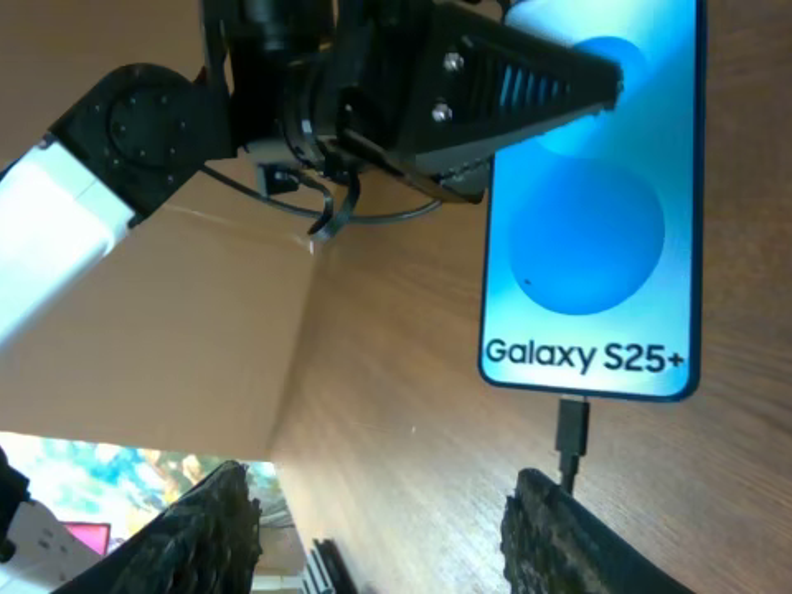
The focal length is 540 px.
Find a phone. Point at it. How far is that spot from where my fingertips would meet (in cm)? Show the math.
Where the fingertips would meet: pixel (383, 492), depth ≈ 9.5 cm
Phone: pixel (593, 249), depth ≈ 18.2 cm
Ahead = object depth - fingertip depth = 18.2 - 9.5 = 8.7 cm
Right of the fingertips ≈ 7.1 cm
Down from the fingertips ≈ -5.0 cm
Straight-line distance = √(ahead² + right² + down²) = √(8.7² + 7.1² + (-5.0)²) = 12.3 cm
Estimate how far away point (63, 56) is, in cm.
73.0
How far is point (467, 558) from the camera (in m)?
0.400
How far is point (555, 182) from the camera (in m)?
0.194
